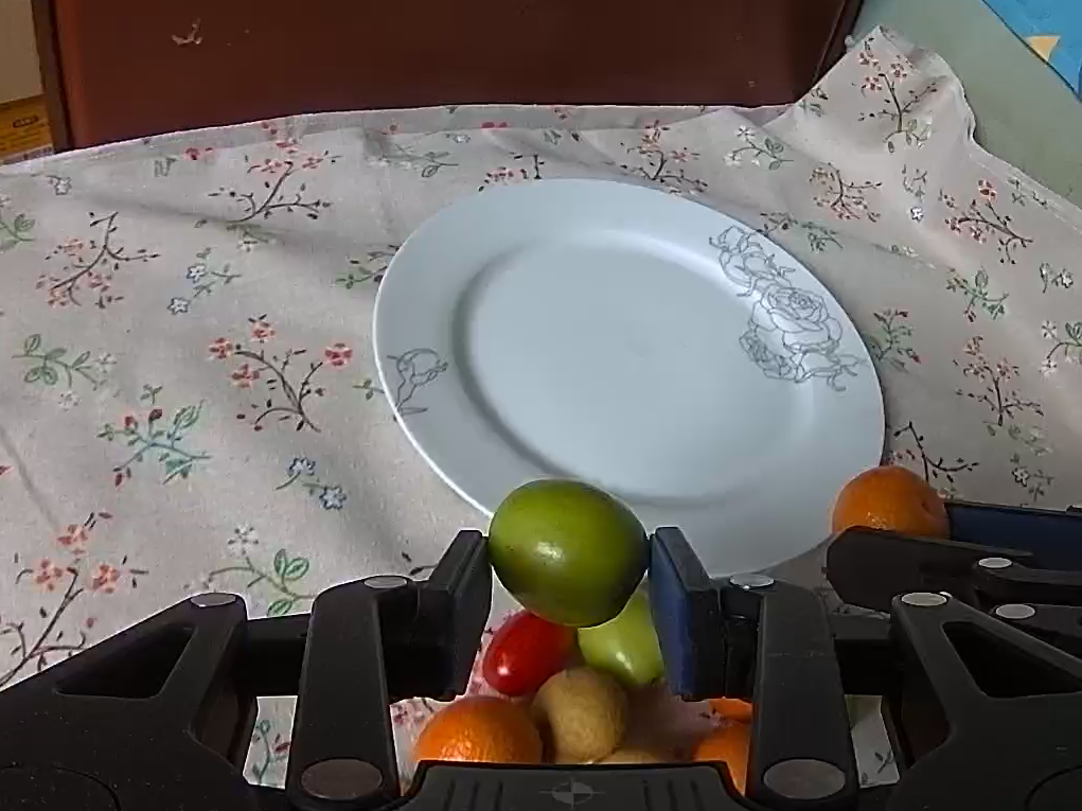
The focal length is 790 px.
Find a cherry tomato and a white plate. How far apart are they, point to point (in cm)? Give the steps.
Cherry tomato: at (527, 649), depth ≈ 20.7 cm
White plate: at (627, 348), depth ≈ 31.4 cm
Difference in the image plane ≈ 9.0 cm
Depth difference = 31.4 - 20.7 = 10.7 cm
Total distance = sqrt(difference in the image plane^2 + depth difference^2) = sqrt(9.0^2 + 10.7^2) = 14.0 cm
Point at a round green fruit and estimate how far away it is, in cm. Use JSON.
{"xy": [567, 551], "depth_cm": 13.9}
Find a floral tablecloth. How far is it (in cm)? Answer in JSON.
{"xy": [76, 348], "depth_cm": 26.0}
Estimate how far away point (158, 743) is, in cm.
6.0
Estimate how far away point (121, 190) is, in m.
0.318
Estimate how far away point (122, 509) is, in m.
0.222
